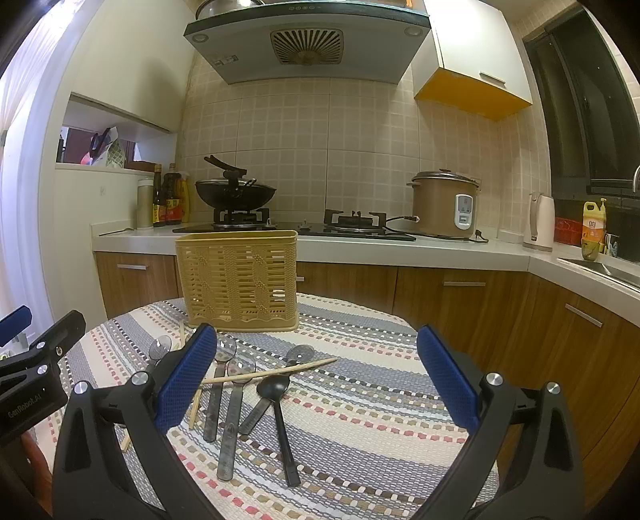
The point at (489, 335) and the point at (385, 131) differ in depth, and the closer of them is the point at (489, 335).
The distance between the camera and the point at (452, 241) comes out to 73.8 cm.
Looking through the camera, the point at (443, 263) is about 57.5 cm away.
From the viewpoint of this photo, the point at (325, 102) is 103.0 cm away.
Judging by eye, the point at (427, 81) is 81.0 cm from the camera.
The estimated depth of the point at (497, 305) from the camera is 60.8 cm.
